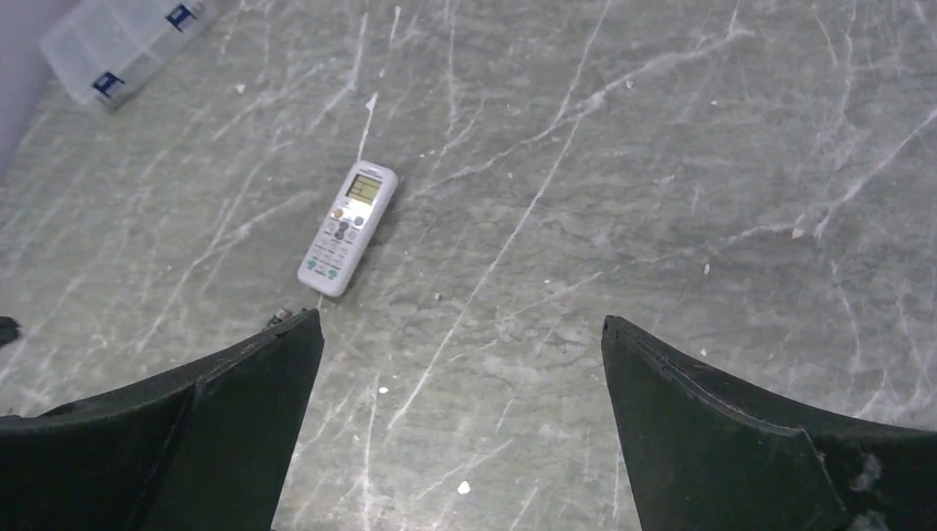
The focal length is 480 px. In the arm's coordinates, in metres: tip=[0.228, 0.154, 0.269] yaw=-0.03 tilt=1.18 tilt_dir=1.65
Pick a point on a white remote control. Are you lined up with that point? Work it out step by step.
White remote control: pixel (359, 205)
Where the gripper would land if it went straight down: (554, 375)
Offset right in the picture ≈ -0.173 m
Offset up in the picture ≈ 0.158 m
Picture right, in the arm's axes = (cos(yaw), sin(yaw)) = (cos(-0.03), sin(-0.03)) = (1.000, -0.030)
Picture up, in the arm's axes = (-sin(yaw), cos(yaw)) = (0.030, 1.000)
Move = offset right * picture right + offset up * picture up = -0.173 * (1.000, -0.030) + 0.158 * (0.030, 1.000) = (-0.168, 0.163) m
New position = tip + move = (0.228, 0.154) + (-0.168, 0.163) = (0.060, 0.317) m
Distance to move = sqrt((-0.168)^2 + 0.163^2) = 0.234 m
Lined up (within 0.02 m)? 0.234 >= 0.02, so no
